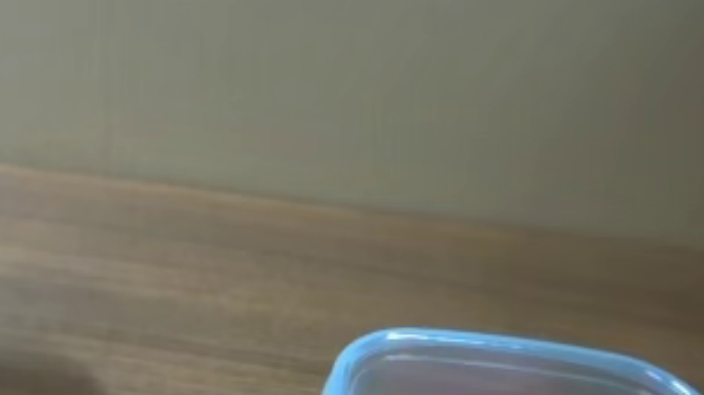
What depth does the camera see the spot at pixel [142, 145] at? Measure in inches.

That's 25 inches.

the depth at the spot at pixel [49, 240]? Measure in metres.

0.52 metres from the camera.

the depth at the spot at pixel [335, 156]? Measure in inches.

I'd say 25 inches.

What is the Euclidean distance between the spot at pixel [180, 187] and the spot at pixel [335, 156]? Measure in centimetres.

It comes to 13 centimetres.

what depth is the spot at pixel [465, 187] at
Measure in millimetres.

I'd estimate 636 millimetres.

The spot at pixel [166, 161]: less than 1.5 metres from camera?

yes

